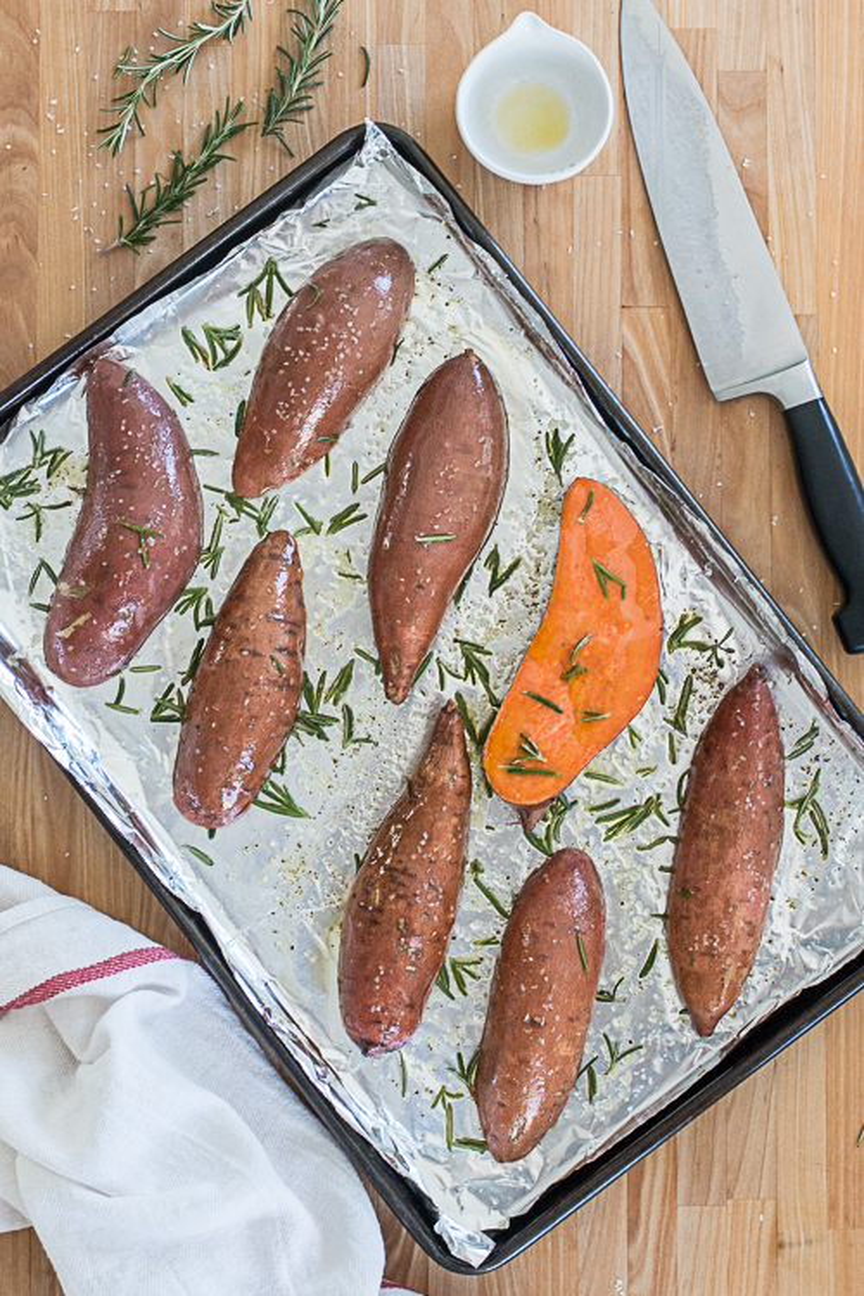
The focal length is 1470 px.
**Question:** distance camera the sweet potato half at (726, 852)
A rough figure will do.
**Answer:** 28 inches

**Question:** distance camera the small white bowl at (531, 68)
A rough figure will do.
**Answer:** 29 inches

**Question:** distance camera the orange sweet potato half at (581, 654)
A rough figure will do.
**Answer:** 28 inches

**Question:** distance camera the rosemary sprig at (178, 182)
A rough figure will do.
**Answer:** 29 inches

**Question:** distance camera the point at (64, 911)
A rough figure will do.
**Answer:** 29 inches

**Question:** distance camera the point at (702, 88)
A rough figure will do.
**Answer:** 30 inches

